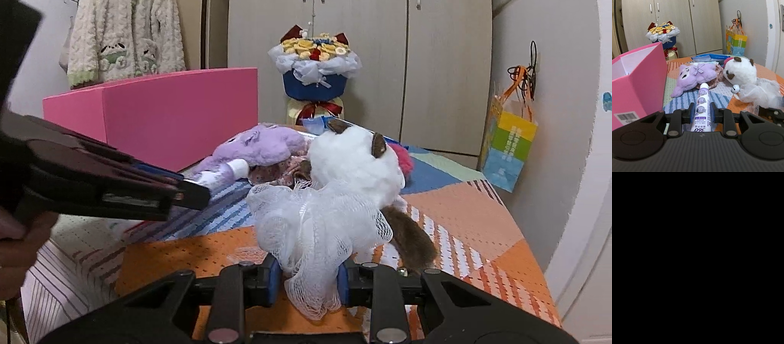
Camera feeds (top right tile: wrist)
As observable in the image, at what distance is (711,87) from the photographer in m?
0.23

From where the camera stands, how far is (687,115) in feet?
0.35

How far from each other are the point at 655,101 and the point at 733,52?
28.67 inches

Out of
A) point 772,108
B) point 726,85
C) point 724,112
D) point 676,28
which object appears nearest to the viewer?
point 724,112

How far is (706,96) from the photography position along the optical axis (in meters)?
0.17

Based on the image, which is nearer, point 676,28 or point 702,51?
point 676,28

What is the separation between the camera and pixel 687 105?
0.658ft

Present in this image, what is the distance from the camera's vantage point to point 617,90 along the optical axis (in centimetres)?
9.4

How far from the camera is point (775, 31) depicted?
0.44m

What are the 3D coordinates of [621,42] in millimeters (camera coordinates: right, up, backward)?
(-893, 482, -796)

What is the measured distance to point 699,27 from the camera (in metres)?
0.90

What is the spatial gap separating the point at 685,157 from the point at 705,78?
0.18m

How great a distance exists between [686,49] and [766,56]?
2.503 ft

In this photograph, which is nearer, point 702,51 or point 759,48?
point 759,48

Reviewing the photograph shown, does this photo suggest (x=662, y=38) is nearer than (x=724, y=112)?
No

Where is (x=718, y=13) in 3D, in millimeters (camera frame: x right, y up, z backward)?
(226, 816, -873)

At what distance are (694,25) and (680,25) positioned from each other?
0.505 feet

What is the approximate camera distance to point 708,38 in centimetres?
100.0

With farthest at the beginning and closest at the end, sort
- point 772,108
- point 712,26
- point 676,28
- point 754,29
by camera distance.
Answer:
point 712,26
point 676,28
point 754,29
point 772,108

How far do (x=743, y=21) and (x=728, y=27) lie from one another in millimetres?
188

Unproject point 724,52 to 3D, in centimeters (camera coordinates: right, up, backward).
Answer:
(31.6, 40.4, -113.3)

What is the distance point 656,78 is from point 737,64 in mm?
176

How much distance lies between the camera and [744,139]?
0.05 metres
